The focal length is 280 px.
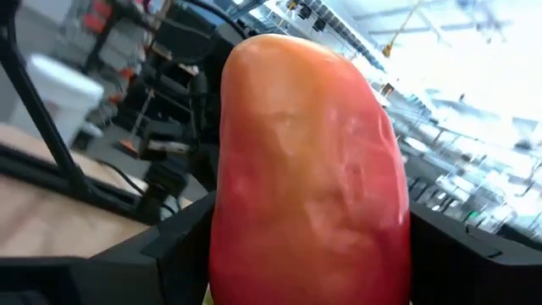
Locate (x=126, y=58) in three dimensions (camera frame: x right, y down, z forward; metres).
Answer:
(-1.182, -0.776, 2.200)

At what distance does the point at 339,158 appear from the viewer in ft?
0.24

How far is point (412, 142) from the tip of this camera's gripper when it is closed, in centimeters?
568.1

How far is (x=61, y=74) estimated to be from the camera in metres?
1.78

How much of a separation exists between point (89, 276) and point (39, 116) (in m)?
0.58

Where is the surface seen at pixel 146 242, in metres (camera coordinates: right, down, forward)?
(-0.029, 0.021, 0.064)

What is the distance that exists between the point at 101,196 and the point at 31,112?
193mm

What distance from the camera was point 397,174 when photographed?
78 millimetres

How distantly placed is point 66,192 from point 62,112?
167.8cm

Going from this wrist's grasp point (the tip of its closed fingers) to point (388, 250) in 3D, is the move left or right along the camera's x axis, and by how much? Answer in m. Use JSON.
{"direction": "right", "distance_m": 0.020}

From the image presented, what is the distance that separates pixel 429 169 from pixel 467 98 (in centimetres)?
145.8

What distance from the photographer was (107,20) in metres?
2.05

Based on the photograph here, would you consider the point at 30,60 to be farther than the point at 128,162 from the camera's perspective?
No

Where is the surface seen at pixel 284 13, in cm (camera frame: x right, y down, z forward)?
(19.4, -229.7, 444.5)

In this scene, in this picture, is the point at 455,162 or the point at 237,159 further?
the point at 455,162

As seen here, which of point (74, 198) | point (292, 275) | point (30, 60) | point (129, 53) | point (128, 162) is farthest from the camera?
point (128, 162)

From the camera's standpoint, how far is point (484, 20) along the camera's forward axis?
2937 mm

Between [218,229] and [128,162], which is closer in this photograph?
[218,229]

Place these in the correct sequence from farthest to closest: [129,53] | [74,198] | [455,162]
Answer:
[455,162]
[129,53]
[74,198]

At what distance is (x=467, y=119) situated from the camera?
168.85 inches

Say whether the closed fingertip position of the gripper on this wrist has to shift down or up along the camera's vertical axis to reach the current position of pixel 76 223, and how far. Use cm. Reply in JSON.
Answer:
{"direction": "down", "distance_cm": 10.7}

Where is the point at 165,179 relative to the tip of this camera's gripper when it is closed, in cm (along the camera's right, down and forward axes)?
(-23.8, 3.6, 47.1)

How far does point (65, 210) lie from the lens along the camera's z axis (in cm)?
49.8

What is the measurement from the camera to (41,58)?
5.896 ft

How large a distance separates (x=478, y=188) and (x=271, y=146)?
214.95 inches

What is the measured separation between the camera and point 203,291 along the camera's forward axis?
85 mm

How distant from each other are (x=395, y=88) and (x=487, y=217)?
250.4cm
